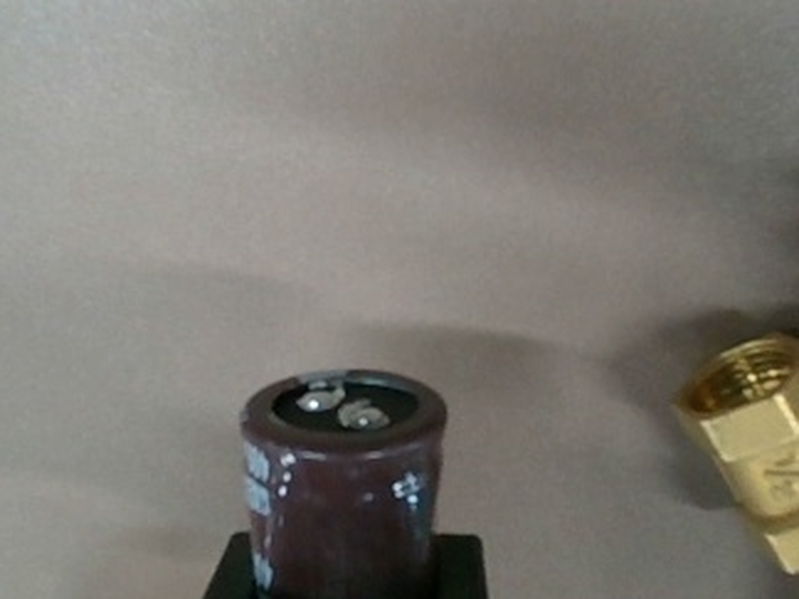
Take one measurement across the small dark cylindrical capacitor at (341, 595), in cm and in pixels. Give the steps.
True size ~ 2.5 cm
Opposite edges: (260, 595), (432, 595)
Size in the image = 432 - 260 = 172 px
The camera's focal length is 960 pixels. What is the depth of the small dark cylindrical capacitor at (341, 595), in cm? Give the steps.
Depth = focal length * true size / size in the image = 960 * 2.5 / 172 = 14.0 cm
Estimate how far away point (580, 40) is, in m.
0.166
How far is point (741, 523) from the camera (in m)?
0.187
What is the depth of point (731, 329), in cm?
17.7
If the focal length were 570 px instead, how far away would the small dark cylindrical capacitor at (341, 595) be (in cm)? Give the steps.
Depth = focal length * true size / size in the image = 570 * 2.5 / 172 = 8.3 cm
